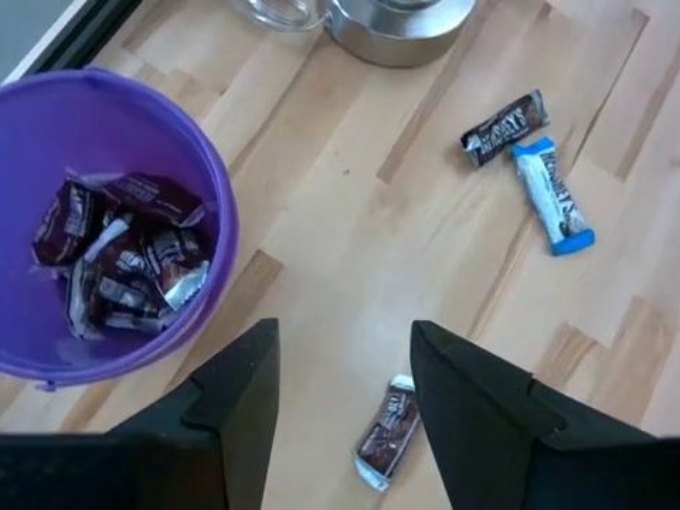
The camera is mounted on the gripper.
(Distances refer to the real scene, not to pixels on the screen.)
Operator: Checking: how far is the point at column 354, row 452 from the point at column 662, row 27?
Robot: 17.5 inches
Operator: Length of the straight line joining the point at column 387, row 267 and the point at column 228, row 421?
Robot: 11.2 inches
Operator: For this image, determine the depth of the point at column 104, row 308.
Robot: 10.9 inches
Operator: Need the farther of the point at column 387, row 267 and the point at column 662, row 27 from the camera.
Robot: the point at column 662, row 27
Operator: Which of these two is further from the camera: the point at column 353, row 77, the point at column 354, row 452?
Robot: the point at column 353, row 77
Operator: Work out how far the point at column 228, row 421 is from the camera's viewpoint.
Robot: 2.4 inches
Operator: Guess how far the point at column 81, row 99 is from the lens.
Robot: 8.9 inches
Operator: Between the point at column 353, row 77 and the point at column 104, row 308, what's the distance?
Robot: 9.9 inches
